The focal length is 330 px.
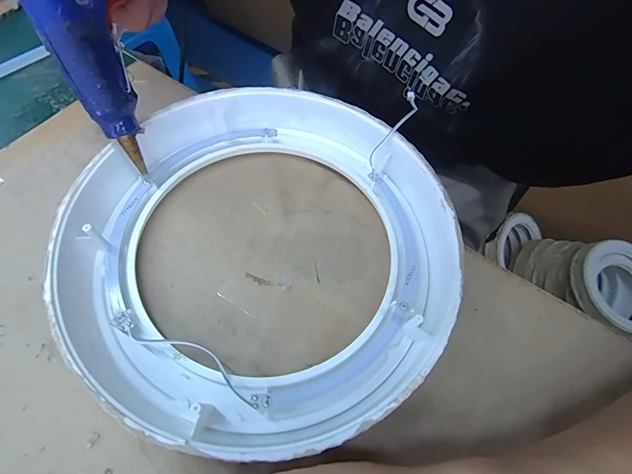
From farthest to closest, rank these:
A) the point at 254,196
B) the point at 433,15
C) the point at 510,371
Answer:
1. the point at 433,15
2. the point at 254,196
3. the point at 510,371

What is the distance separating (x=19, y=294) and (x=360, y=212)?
211 mm

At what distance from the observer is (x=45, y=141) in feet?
0.784

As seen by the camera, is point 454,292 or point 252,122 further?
point 252,122

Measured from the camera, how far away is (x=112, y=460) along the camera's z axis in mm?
152

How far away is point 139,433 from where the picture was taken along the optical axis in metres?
0.130

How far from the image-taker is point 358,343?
179 millimetres

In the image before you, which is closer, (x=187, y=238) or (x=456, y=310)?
(x=456, y=310)

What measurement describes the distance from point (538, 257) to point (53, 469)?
40.00 inches

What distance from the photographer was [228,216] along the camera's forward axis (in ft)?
0.725

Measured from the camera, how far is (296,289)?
20.1 cm

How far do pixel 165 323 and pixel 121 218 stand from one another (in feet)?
0.230

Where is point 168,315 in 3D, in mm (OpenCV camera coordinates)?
(-84, 45, 186)

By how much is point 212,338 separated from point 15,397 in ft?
0.323

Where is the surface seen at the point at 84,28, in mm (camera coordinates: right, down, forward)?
(-114, -102, 163)

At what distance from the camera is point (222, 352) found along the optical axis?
0.588 ft

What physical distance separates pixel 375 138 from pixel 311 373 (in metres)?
0.163

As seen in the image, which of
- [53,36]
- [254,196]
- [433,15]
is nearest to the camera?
[53,36]

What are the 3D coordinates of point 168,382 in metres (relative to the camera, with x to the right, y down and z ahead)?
(-0.076, 0.075, 0.167)

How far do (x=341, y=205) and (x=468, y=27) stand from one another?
17.2 centimetres

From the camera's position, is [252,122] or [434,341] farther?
[252,122]

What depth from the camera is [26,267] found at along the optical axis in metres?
0.194

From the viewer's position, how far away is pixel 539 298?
0.698 feet
